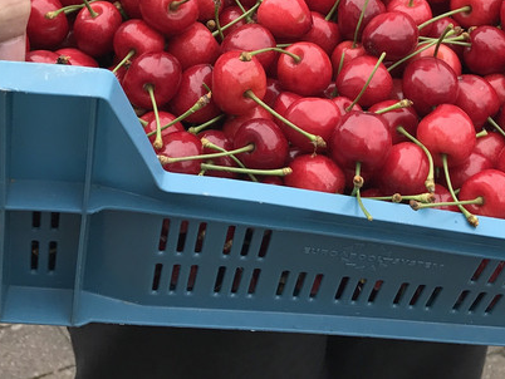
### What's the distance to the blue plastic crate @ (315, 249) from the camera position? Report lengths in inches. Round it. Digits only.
28

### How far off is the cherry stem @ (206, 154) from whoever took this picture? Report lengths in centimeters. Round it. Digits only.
72

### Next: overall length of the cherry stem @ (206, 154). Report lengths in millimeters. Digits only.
41

